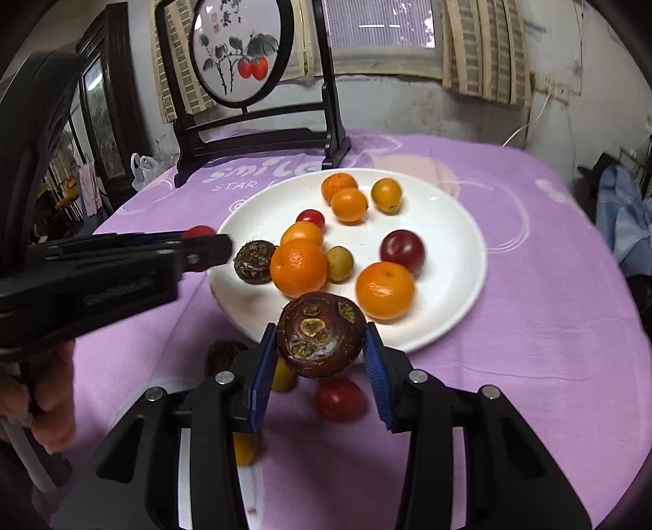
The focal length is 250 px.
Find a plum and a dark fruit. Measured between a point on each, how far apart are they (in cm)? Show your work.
Plum: pixel (402, 250), depth ≈ 18.4 cm
Dark fruit: pixel (255, 261), depth ≈ 21.2 cm
Offset in the image plane ≈ 12.0 cm
Depth offset = 21.2 − 18.4 = 2.8 cm
Distance = √(offset in the image plane² + depth offset²) = √(12.0² + 2.8²) = 12.3 cm
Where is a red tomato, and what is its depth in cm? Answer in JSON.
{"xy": [340, 398], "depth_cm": 12.6}
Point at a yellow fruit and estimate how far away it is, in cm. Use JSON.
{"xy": [283, 377], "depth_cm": 14.9}
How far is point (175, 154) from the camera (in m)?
1.228
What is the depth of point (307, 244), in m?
0.189
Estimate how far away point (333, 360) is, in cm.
10.0
